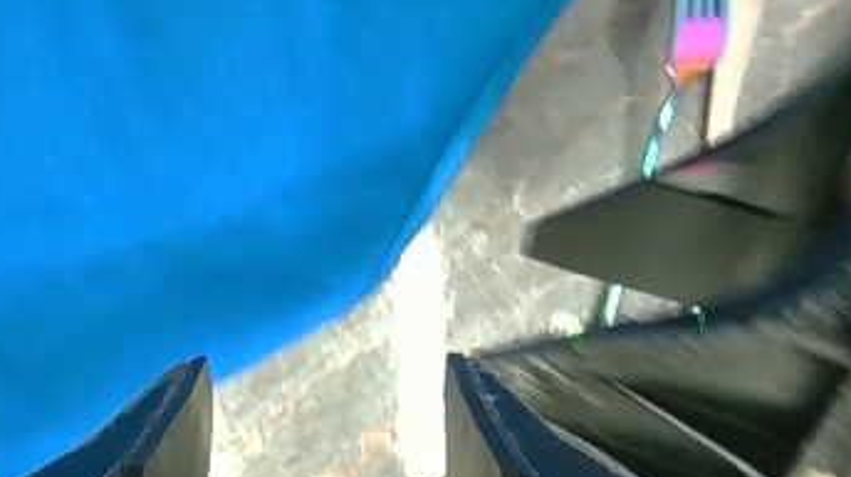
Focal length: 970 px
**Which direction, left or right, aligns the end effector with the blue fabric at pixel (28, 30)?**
The answer is left.

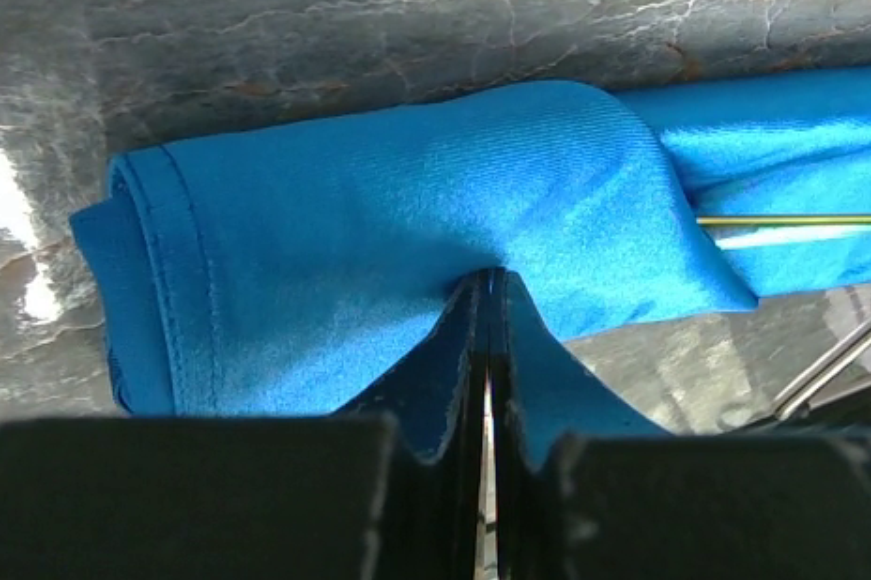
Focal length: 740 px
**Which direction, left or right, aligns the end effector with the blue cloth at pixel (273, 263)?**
The answer is left.

